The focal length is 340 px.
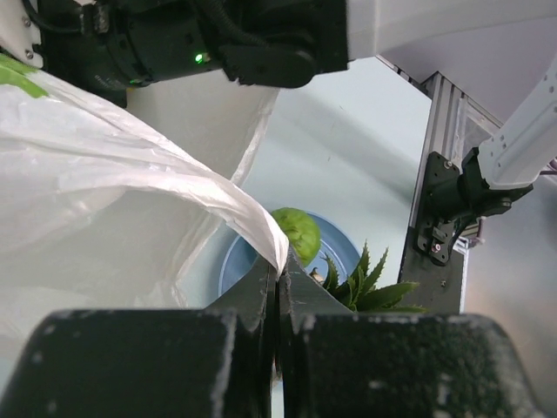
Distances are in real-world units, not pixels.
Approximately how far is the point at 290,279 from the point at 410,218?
489 millimetres

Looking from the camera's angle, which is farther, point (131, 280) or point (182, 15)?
point (131, 280)

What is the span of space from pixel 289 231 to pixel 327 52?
19.6 cm

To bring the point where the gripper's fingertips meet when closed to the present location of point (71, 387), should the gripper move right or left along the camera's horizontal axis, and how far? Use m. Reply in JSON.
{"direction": "left", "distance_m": 0.017}

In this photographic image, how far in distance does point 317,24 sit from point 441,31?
75 millimetres

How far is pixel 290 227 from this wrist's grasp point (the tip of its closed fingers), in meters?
0.212

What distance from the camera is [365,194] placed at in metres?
0.521

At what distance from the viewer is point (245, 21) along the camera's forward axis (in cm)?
19.5

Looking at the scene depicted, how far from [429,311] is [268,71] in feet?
1.419

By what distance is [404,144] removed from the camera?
1.971 feet

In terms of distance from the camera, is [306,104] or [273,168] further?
[306,104]

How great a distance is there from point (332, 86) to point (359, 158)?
0.133 m

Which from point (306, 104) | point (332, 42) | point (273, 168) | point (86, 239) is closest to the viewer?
point (332, 42)

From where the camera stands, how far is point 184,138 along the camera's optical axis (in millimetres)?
410

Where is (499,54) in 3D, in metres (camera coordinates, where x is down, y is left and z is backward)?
(-0.289, -0.417, -0.647)

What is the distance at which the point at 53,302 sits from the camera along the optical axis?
299 mm

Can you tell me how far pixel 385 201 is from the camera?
535mm

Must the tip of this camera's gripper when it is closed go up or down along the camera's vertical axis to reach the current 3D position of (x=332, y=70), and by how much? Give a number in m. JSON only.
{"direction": "up", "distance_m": 0.103}

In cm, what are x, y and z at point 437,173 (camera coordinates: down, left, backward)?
(-5.6, -27.2, -59.0)

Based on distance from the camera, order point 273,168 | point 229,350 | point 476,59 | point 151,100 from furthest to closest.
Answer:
1. point 476,59
2. point 273,168
3. point 151,100
4. point 229,350

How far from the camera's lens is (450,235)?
552mm

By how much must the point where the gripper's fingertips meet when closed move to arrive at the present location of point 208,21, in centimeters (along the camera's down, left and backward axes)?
(-12.6, 4.1, -5.0)

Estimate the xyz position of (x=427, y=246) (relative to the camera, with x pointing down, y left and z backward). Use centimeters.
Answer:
(6.4, -22.8, -52.8)

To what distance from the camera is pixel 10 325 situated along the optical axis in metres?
0.284

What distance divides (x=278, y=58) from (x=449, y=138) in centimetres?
56.8

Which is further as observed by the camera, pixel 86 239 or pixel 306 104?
pixel 306 104

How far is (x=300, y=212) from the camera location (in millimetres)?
381
